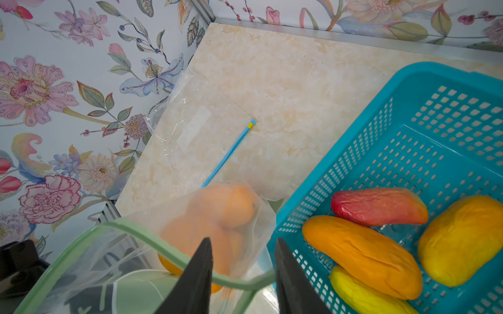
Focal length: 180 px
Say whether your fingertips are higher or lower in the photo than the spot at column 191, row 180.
In the photo, the fingertips appear lower than the spot at column 191, row 180.
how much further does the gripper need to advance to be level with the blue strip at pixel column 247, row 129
Around 354 millimetres to go.
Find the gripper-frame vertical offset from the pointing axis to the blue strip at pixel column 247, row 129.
It's 64 millimetres down.
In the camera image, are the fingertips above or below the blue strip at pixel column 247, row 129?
The fingertips appear below the blue strip at pixel column 247, row 129 in the camera image.
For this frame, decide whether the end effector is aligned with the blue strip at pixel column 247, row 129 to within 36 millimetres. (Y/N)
N
